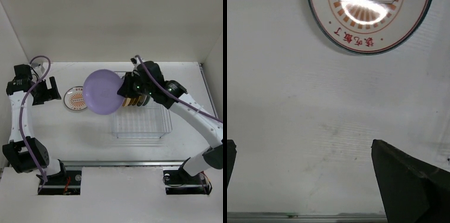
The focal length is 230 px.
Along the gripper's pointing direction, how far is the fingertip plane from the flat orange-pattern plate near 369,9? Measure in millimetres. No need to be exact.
236 millimetres
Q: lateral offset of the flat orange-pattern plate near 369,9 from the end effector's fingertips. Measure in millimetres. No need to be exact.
88 millimetres right
